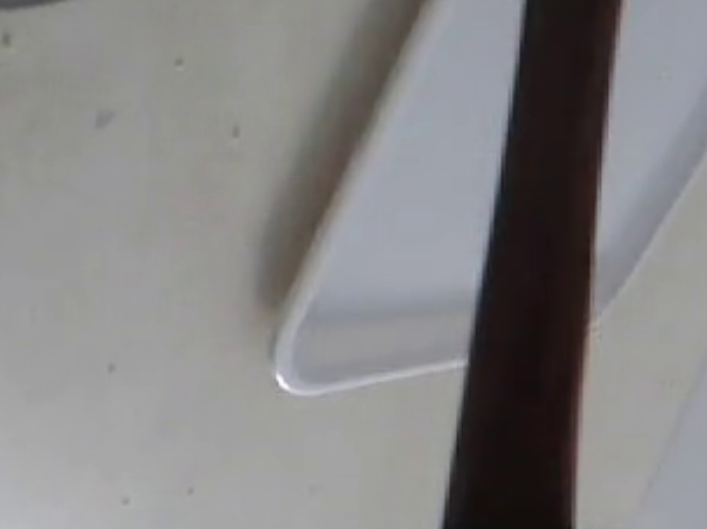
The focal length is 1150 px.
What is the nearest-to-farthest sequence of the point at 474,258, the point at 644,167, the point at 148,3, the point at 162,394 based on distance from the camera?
1. the point at 148,3
2. the point at 162,394
3. the point at 474,258
4. the point at 644,167

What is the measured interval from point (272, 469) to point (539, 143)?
0.960ft

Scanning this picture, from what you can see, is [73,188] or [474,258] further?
[474,258]

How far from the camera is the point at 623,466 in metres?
0.661

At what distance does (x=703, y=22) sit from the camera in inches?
15.24

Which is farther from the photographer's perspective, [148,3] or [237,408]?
[237,408]

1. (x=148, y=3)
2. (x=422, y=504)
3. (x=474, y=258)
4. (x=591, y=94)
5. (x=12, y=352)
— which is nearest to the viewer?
(x=591, y=94)

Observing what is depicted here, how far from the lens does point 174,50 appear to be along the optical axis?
0.250 m

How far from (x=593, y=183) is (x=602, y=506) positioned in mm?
607

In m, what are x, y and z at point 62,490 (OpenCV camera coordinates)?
(-0.076, 0.060, 0.318)

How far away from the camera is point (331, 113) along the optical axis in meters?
0.295

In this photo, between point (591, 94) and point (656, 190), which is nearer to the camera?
point (591, 94)

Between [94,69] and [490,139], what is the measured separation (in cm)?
13.9

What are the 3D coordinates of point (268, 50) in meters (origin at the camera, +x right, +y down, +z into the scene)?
(-0.019, -0.048, 0.268)

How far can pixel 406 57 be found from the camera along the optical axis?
11.47 inches

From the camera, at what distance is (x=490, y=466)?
109mm

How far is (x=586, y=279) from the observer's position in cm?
11.1

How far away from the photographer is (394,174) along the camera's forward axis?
1.052 ft

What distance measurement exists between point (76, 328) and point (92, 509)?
0.242ft

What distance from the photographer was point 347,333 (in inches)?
14.06

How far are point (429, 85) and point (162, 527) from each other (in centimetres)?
16.0

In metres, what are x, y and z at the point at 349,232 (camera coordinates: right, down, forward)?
(-0.001, -0.009, 0.324)

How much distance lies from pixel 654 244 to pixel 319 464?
162mm
